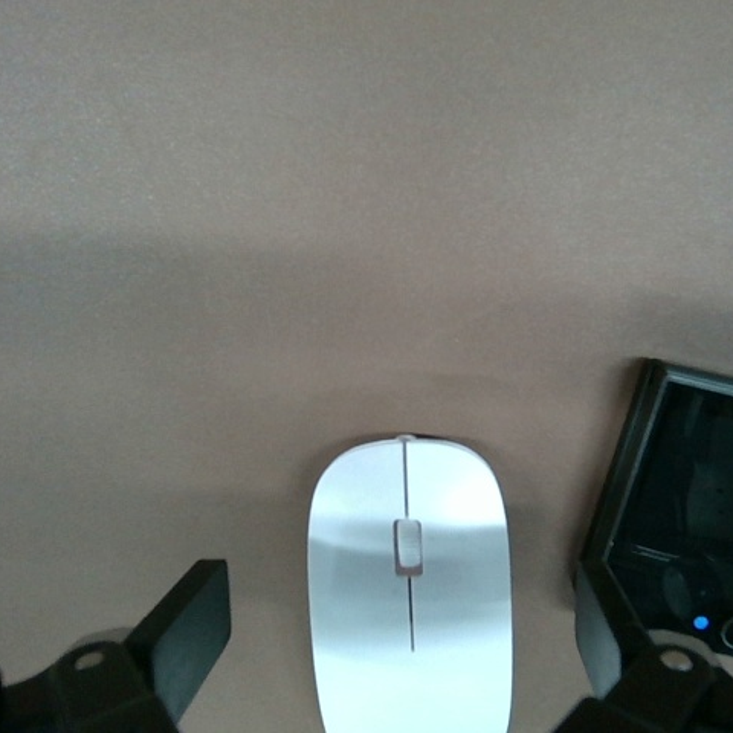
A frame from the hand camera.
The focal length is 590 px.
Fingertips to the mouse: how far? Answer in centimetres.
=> 1.9
